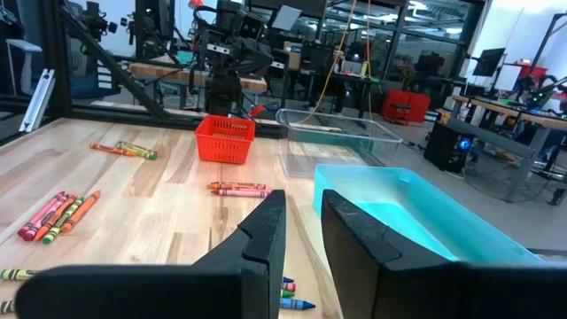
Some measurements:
<question>Does nudging the blue crayon at (288, 304) on its right side, as the camera sees it, move it closer or farther, relative to the pink crayon at (44, 209)?</question>
<answer>closer</answer>
<question>In image pixel coordinates, with x growing rightward, does the blue crayon at (288, 304) have a smaller x value than the pink crayon at (44, 209)?</question>
<answer>no</answer>
